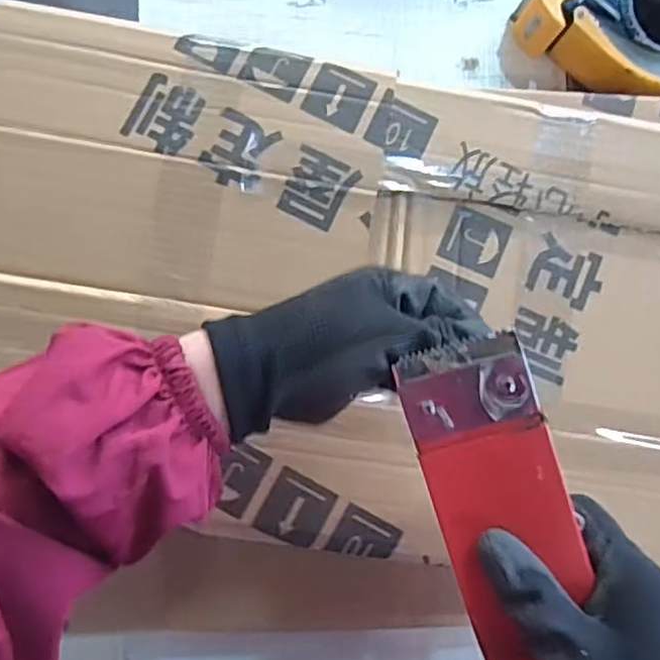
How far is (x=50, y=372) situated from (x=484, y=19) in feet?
1.704

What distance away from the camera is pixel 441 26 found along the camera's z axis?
59.7 cm

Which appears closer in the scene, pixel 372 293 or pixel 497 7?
pixel 372 293

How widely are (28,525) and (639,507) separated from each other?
0.383 metres

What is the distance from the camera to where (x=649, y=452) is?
446mm

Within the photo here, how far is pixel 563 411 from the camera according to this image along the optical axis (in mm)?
444

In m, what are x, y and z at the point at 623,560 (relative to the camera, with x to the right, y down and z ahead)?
(0.128, 0.100, 0.278)

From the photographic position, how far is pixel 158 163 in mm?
445

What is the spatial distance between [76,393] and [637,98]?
502 millimetres

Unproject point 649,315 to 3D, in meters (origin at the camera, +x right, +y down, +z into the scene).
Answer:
(0.227, -0.010, 0.453)

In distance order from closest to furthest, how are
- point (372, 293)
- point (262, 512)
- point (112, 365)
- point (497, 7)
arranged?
point (112, 365) → point (372, 293) → point (262, 512) → point (497, 7)

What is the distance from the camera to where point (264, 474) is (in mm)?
424

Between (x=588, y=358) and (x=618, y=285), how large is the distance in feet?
0.189

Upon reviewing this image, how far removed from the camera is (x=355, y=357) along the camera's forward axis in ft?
0.945

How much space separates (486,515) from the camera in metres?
0.289

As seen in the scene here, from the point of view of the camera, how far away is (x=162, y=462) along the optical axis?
10.22 inches

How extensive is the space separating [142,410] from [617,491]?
13.33 inches

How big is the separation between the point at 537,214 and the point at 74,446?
342mm

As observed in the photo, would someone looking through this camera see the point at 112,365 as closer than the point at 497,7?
Yes

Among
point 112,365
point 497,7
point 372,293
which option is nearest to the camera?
point 112,365

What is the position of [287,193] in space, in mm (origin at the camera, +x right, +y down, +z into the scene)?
(-29, -93, 445)

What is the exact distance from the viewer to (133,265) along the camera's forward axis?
0.437m
